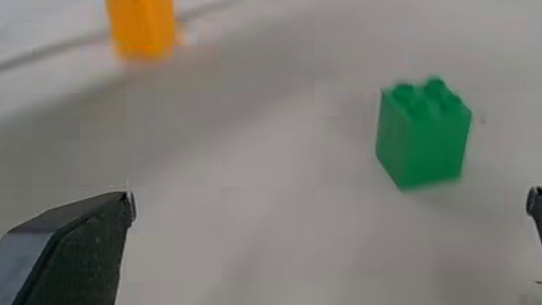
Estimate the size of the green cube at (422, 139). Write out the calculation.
Actual size ~ 5.0 cm
Edge pixels: (418, 186), (429, 79)
Apparent size = sqrt((429 - 418)**2 + (186 - 79)**2) = 108 px
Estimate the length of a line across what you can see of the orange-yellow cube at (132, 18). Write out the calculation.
Actual size ~ 3.9 cm
Edge pixels: (111, 21), (172, 15)
Apparent size = sqrt((172 - 111)**2 + (21 - 15)**2) = 61 px
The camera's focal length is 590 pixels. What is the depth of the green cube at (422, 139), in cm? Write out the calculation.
Depth = focal length * actual size / apparent size = 590 * 5.0 / 108 = 27.3 cm
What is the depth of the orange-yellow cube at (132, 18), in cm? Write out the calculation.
Depth = focal length * actual size / apparent size = 590 * 3.9 / 61 = 37.7 cm
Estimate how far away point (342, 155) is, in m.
0.296
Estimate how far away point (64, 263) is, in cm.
7.3
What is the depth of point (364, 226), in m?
0.255
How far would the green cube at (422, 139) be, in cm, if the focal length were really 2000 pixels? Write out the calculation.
Depth = focal length * actual size / apparent size = 2000 * 5.0 / 108 = 92.6 cm
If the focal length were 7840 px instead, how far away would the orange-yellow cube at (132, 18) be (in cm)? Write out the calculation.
Depth = focal length * actual size / apparent size = 7840 * 3.9 / 61 = 501.2 cm
